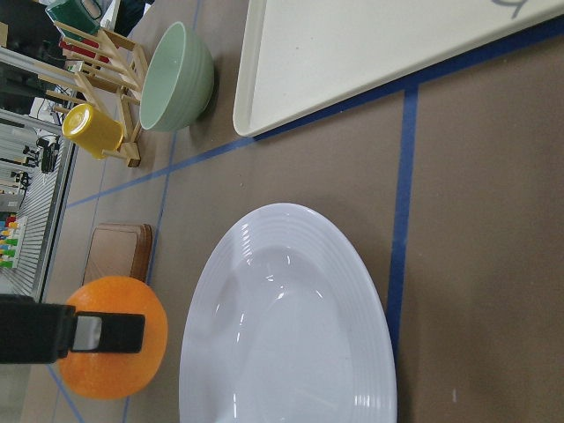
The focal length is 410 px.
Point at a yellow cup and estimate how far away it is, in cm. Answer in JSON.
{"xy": [86, 127], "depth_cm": 64.6}
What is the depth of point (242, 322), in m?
0.32
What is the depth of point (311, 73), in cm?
33.7
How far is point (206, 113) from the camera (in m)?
0.50
